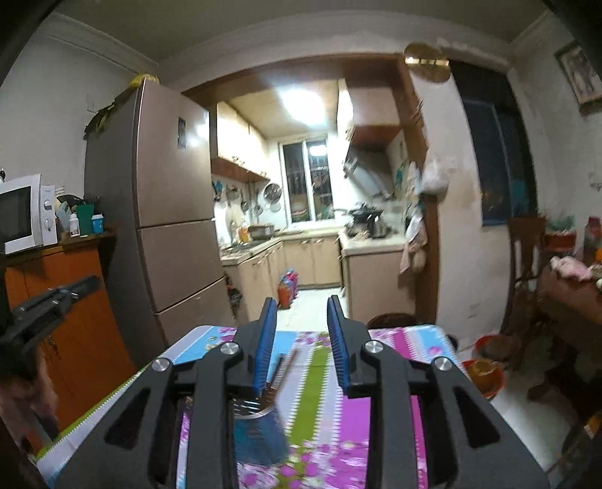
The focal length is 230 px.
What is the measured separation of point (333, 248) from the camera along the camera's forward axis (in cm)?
304.7

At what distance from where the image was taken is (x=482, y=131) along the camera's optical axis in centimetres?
112.2

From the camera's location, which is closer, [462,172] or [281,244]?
[462,172]

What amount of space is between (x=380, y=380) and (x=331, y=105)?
2.917 metres

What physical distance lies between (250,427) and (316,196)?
3526mm

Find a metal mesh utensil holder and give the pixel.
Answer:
(260, 425)

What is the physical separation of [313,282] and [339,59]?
271.5 cm

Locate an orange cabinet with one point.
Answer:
(75, 319)

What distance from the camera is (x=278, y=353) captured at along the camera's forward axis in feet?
1.818

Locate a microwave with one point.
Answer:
[23,214]

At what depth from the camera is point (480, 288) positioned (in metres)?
1.240

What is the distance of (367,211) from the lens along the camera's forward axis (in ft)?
6.753

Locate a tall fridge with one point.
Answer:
(166,210)

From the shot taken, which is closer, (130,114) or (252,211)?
(130,114)

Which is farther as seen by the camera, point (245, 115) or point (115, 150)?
point (245, 115)

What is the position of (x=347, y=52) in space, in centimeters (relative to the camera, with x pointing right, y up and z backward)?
(29.6, 131.2, -110.2)

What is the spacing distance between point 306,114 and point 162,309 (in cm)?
273.6

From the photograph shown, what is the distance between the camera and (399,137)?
1.593 metres

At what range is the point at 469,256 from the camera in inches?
47.96

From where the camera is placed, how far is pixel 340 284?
10.294 ft

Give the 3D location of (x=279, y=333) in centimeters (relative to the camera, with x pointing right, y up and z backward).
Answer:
(-7.0, -25.3, -65.7)
